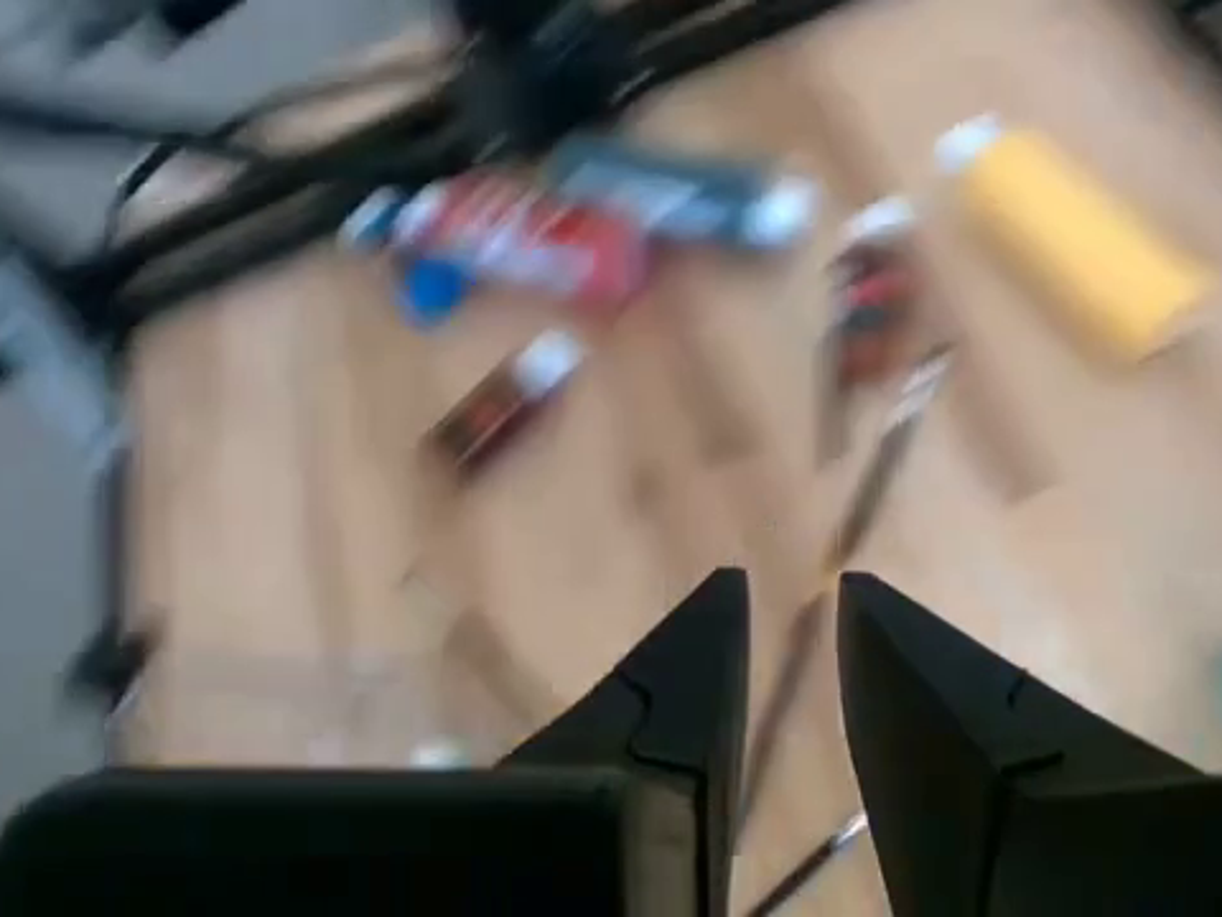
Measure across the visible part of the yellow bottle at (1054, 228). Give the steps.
Physical size ≈ 16.8 cm
Opposite edges: (942, 136), (1182, 332)
Size in pixels = √((1182 − 942)² + (332 − 136)²) = 310 px
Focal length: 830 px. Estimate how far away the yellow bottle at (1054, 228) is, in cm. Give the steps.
Distance = focal length × physical size ÷ size in pixels = 830 × 16.8 ÷ 310 = 45.0 cm
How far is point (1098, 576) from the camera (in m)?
0.39
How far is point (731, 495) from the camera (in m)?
0.45
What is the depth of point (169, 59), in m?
0.72
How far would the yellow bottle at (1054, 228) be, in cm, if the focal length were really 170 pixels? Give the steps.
Distance = focal length × physical size ÷ size in pixels = 170 × 16.8 ÷ 310 = 9.2 cm
